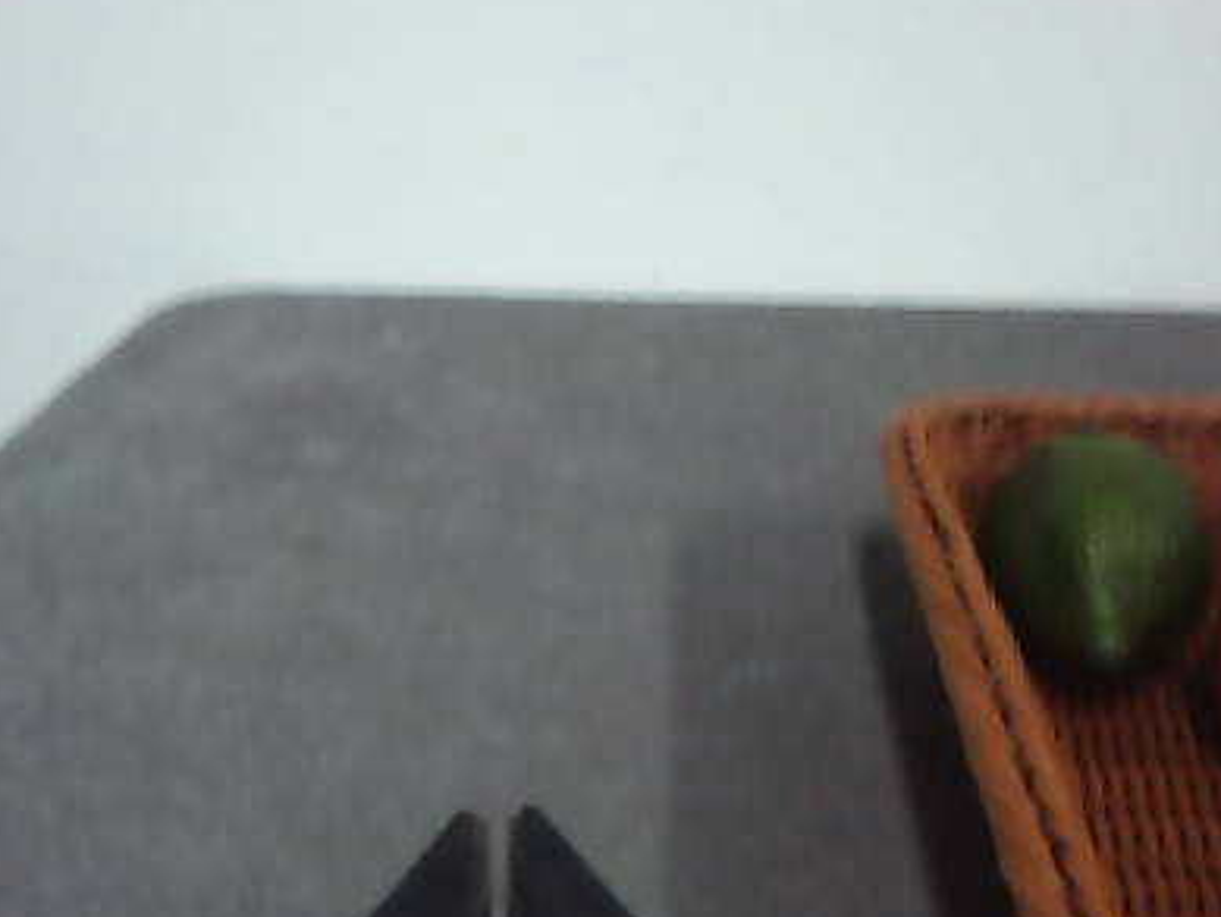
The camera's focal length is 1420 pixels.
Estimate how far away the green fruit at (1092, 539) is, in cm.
40.3
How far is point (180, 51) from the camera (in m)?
0.694
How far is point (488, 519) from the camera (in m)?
0.503
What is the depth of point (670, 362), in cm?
64.7
